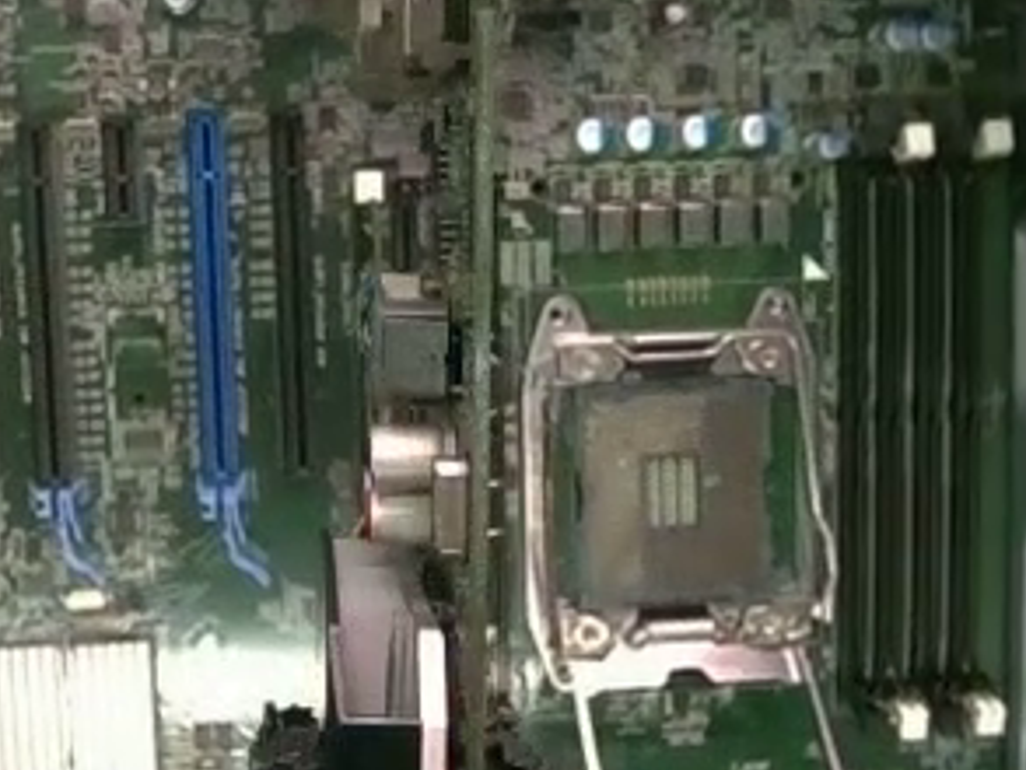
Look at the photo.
* **Euclidean the CPU socket at x=674, y=498–the motherboard at x=113, y=274:** 15.5cm.
* **object width the CPU socket:** 7.8cm.
